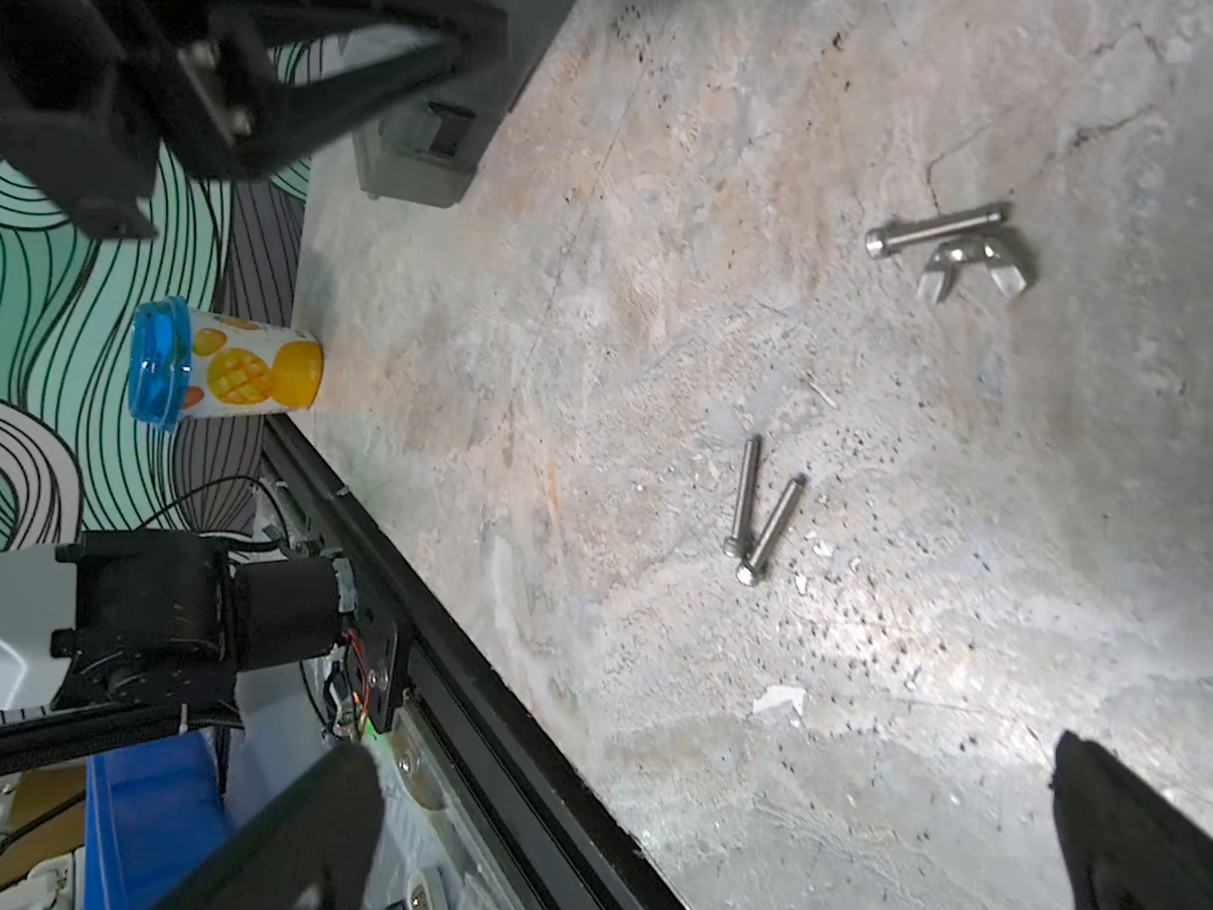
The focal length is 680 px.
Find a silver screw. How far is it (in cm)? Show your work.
Location: (792, 491)
Endpoints: (743, 584), (804, 476)
Span in the image = √((804 - 743)² + (584 - 476)²) = 124 px
True span ≈ 3.7 cm
Distance = focal length × true span / span in the image = 680 × 3.7 / 124 = 20.3 cm
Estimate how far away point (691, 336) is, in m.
0.247
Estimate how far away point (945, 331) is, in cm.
17.7
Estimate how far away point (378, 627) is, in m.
0.416
